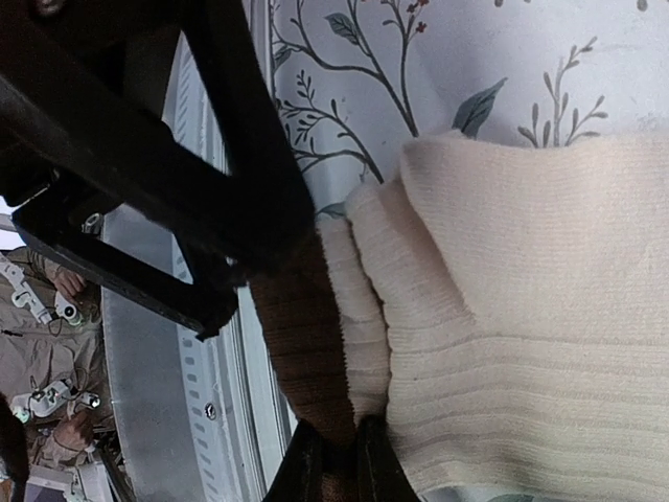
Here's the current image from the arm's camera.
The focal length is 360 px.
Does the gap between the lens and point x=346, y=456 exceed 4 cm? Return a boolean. True
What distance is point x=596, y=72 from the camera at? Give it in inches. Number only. 2.4
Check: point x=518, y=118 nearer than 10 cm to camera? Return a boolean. True
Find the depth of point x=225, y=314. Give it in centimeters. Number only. 9.9
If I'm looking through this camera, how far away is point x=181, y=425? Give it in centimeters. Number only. 22.3
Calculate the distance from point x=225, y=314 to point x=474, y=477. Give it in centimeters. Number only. 8.3
